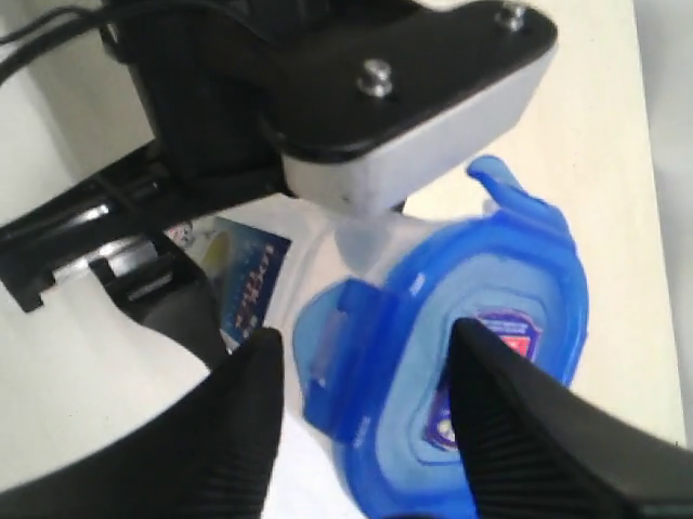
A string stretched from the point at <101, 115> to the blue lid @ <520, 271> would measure 19.5 centimetres.
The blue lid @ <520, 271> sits 12.9 centimetres from the camera.
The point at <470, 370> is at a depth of 9.7 centimetres.
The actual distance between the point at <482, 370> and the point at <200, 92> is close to 8.7 centimetres.
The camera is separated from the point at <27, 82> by 22.1 centimetres.
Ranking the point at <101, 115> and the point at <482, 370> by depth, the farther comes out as the point at <101, 115>.
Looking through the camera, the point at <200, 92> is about 12.5 centimetres away.
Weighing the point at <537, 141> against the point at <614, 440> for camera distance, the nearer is the point at <614, 440>.
